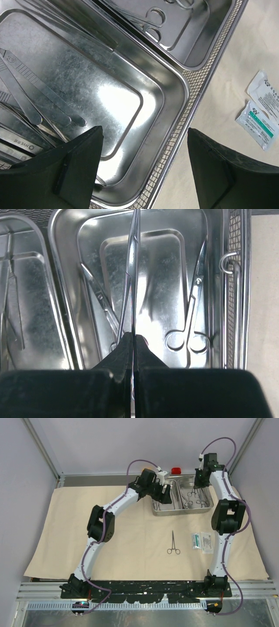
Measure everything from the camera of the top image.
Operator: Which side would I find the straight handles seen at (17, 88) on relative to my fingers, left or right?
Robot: left
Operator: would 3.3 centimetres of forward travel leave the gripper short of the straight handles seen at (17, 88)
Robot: Yes.
